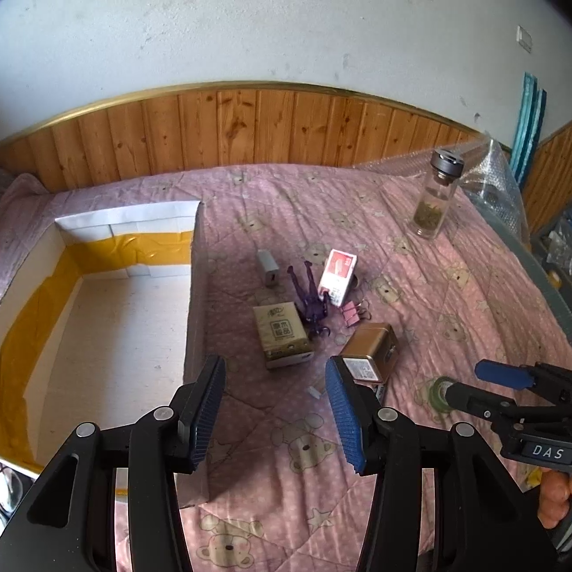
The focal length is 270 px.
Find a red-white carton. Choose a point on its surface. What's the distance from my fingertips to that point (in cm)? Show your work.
Where the fingertips would meet: pixel (272, 362), depth ≈ 13.1 cm
Red-white carton: pixel (336, 276), depth ≈ 34.9 cm
Forward = object depth - fingertip depth = 34.9 - 13.1 = 21.8 cm
Right of the fingertips ≈ 8.4 cm
Down from the fingertips ≈ -5.4 cm
Total distance = sqrt(forward^2 + right^2 + down^2) = sqrt(21.8^2 + 8.4^2 + (-5.4)^2) = 24.0 cm
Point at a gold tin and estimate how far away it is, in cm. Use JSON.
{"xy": [371, 350], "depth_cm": 25.7}
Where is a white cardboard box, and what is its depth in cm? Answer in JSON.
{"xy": [109, 335], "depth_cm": 30.4}
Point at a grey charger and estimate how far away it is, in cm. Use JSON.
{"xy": [267, 267], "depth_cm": 36.6}
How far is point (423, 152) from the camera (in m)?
0.657
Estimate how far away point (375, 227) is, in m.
0.501
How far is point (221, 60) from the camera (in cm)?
43.6
